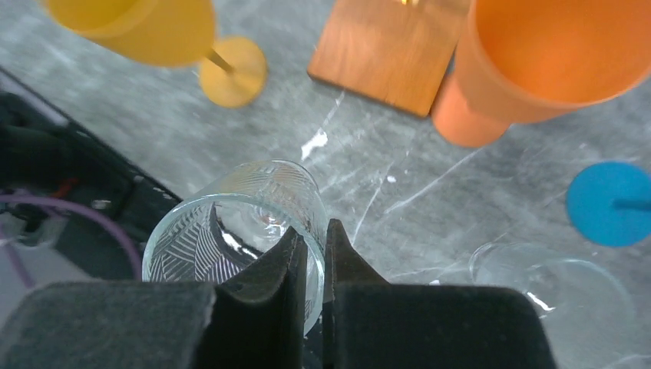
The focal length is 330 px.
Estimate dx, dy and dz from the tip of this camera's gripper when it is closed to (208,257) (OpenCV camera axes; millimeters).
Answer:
(-54, 17, 12)

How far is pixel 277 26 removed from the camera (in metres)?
0.34

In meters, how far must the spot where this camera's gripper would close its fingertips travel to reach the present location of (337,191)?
0.18

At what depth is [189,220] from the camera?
0.453ft

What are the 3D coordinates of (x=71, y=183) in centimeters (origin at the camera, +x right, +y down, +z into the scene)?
(-28.6, 0.0, 36.3)

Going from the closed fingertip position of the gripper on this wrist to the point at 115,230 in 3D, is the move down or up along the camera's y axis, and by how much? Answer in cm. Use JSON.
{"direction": "down", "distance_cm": 2.8}

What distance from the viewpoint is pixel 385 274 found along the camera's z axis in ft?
1.04

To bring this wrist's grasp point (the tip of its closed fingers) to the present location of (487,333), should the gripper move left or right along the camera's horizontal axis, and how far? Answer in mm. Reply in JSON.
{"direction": "right", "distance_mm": 20}

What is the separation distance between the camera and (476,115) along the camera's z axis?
30.6cm

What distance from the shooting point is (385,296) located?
33mm

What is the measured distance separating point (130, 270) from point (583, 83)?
0.42m

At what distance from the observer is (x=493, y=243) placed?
0.30m

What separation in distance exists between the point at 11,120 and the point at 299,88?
0.34 m

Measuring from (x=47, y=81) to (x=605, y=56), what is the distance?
518mm

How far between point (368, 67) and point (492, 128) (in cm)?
12.7

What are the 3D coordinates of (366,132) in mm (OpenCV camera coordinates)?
(34, -49, 325)

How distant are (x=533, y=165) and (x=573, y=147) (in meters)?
0.04

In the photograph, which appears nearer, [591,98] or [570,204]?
[591,98]

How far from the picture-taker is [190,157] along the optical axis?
352mm

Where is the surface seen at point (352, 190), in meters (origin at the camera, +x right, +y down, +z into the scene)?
(0.021, 0.007, 0.325)

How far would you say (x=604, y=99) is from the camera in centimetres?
14.4

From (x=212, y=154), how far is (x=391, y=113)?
0.620ft

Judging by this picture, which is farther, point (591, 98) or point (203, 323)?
point (591, 98)

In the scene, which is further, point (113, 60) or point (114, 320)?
point (113, 60)

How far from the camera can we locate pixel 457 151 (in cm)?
31.2

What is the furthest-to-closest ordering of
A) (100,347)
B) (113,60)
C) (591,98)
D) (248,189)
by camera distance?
(113,60), (591,98), (248,189), (100,347)

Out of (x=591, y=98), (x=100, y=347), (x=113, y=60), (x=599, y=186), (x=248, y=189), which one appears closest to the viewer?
(x=100, y=347)
